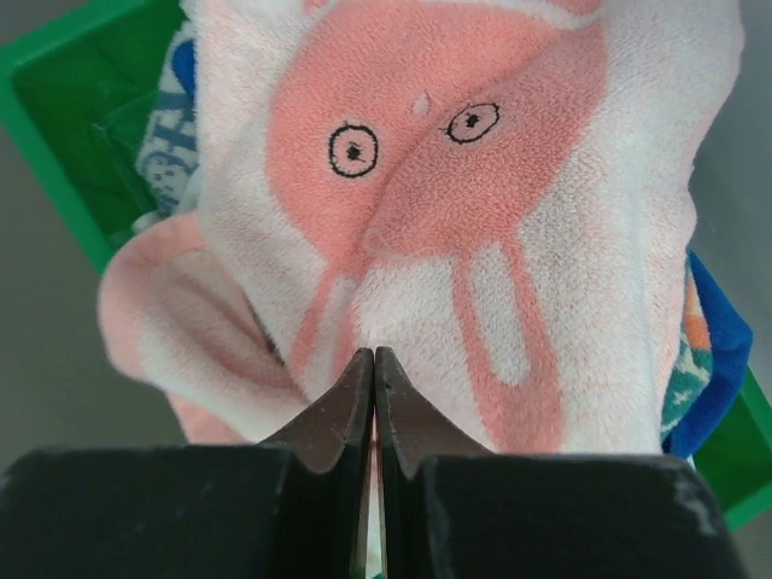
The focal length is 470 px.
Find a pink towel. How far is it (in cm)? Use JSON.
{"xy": [446, 181], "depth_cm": 16.4}
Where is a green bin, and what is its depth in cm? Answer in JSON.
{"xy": [79, 79], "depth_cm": 22.1}
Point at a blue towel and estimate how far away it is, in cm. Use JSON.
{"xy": [730, 332], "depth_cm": 19.8}
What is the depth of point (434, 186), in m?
0.165
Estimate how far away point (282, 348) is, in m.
0.178
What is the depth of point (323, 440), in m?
0.078
